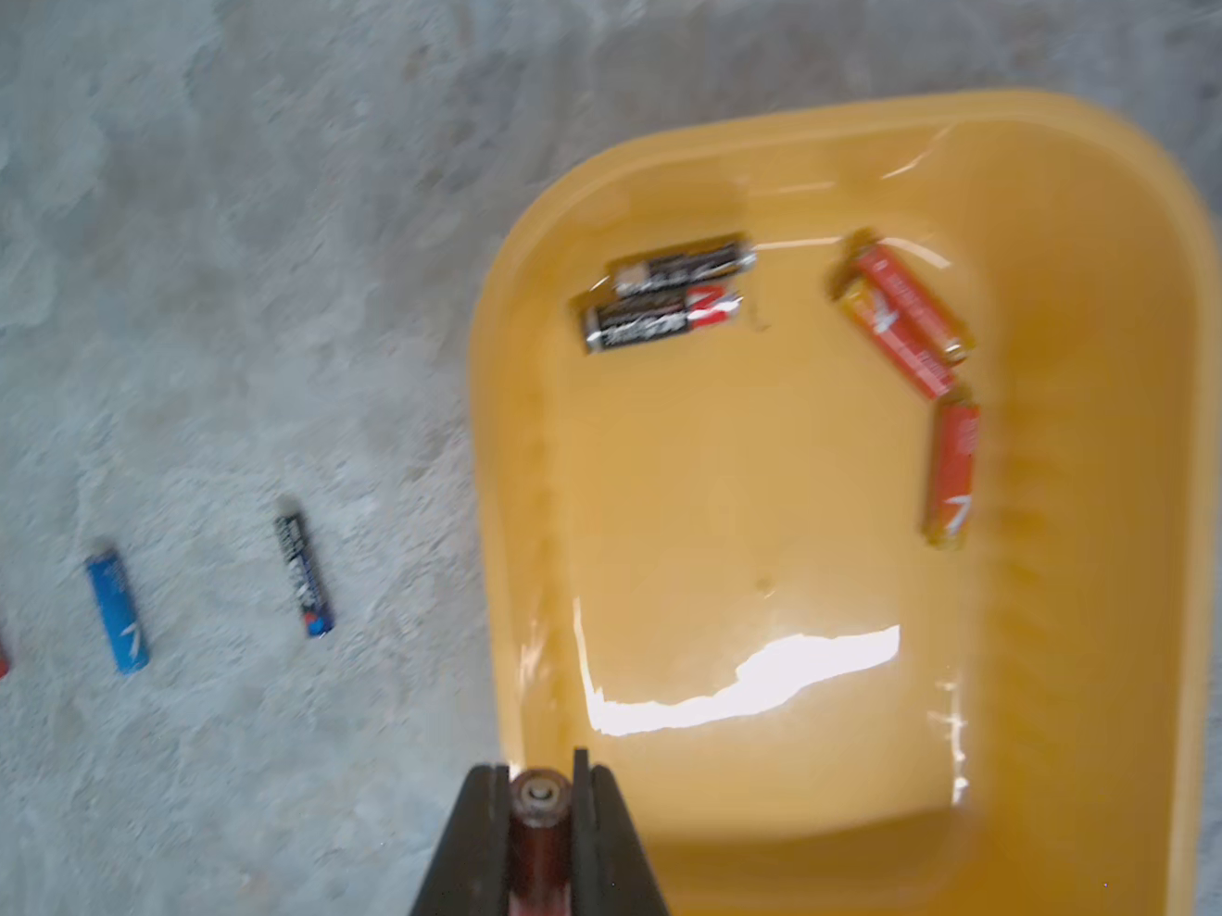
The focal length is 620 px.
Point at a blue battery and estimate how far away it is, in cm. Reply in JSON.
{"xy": [105, 569], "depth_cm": 22.4}
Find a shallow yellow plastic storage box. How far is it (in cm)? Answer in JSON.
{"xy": [896, 731], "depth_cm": 21.3}
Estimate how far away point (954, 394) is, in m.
0.20
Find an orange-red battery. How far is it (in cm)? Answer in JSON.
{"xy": [877, 319], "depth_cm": 18.9}
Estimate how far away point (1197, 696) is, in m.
0.15
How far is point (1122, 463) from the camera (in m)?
0.17
